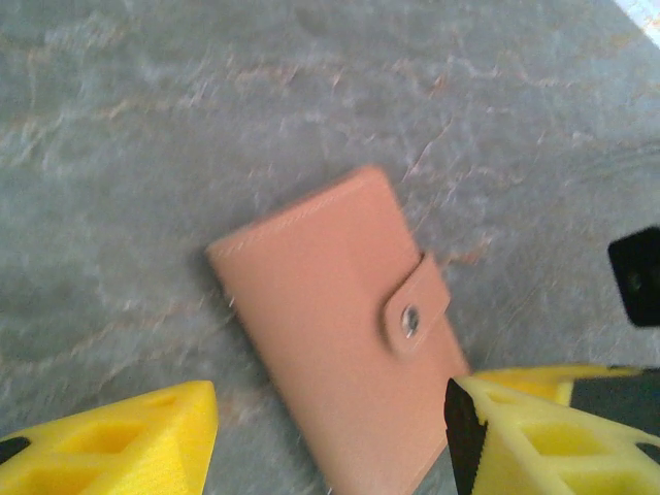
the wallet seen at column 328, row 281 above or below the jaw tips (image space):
above
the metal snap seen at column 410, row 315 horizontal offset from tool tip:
right by 2.8 cm
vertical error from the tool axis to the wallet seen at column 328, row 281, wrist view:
up by 0.8 cm
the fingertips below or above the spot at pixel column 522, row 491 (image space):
above
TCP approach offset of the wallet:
4.0 cm
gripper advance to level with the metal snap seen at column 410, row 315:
4.9 cm
